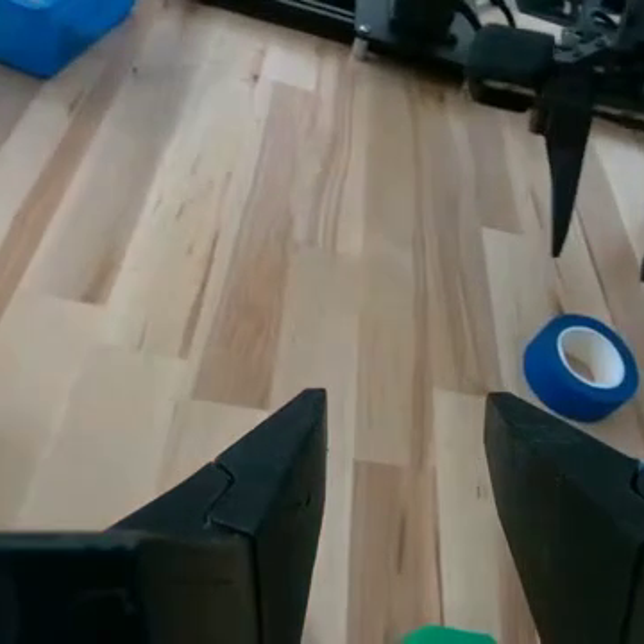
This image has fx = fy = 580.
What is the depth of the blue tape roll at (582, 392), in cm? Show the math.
Physical size ~ 5.9 cm
Edge pixels: (542, 330), (618, 406)
Size in pixels = sqrt((618 - 542)**2 + (406 - 330)**2) = 107 px
Distance = focal length * physical size / size in pixels = 580 * 5.9 / 107 = 32.0 cm
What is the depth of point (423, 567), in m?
0.263
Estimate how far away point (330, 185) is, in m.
0.402
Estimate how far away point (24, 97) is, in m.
0.369
